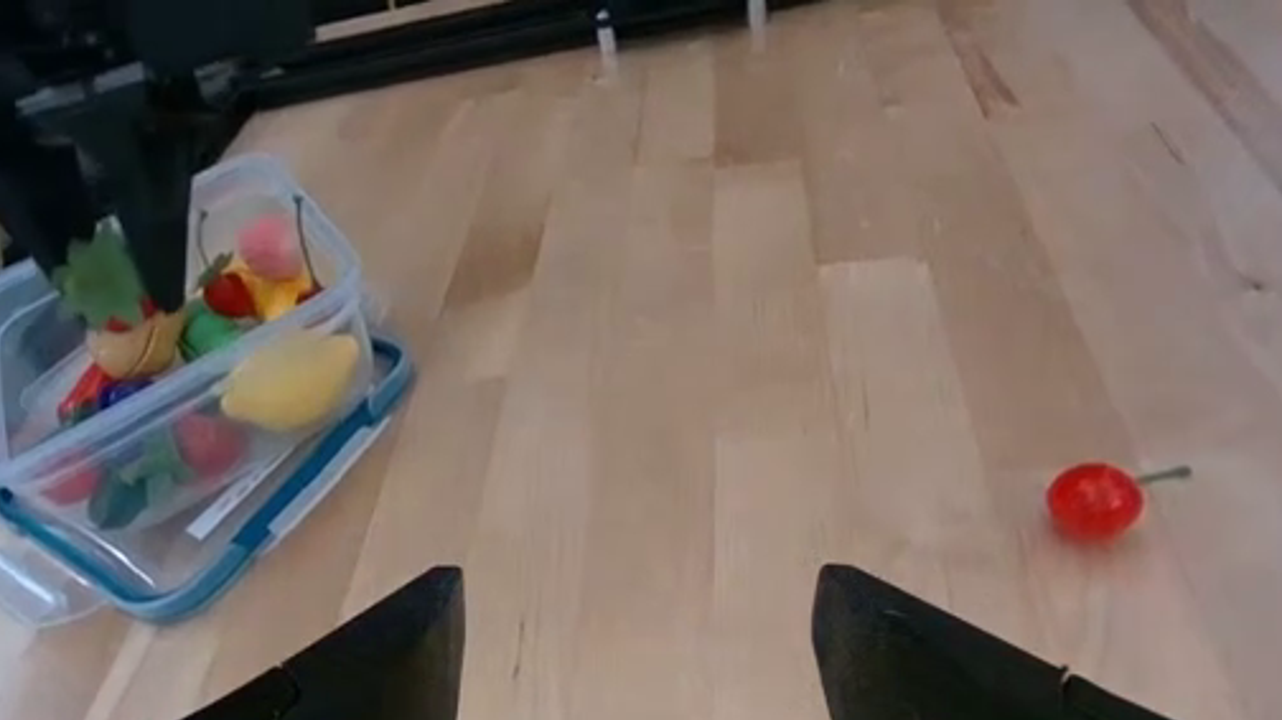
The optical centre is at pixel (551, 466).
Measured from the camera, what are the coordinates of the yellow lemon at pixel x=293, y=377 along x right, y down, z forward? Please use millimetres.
(-106, -36, 337)

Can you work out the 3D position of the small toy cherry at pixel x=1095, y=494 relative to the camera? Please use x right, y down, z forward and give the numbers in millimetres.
(165, 9, 248)

